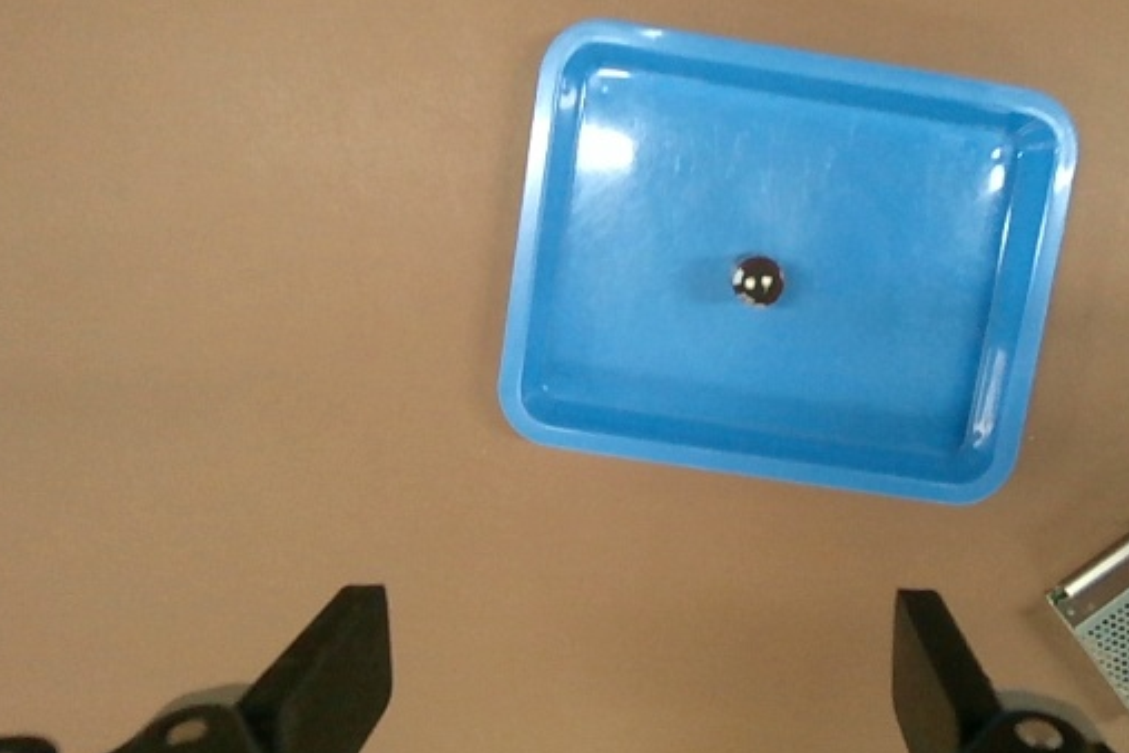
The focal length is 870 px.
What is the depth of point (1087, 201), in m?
0.567
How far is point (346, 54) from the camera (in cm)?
54.2
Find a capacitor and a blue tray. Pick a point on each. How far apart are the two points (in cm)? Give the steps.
Capacitor: pixel (756, 281), depth ≈ 51.5 cm
Blue tray: pixel (602, 214), depth ≈ 55.6 cm
Difference across the image ≈ 10.6 cm
Depth difference = 55.6 - 51.5 = 4.1 cm
Total distance = √(difference across the image² + depth difference²) = √(10.6² + 4.1²) = 11.4 cm
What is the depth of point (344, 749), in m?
0.134
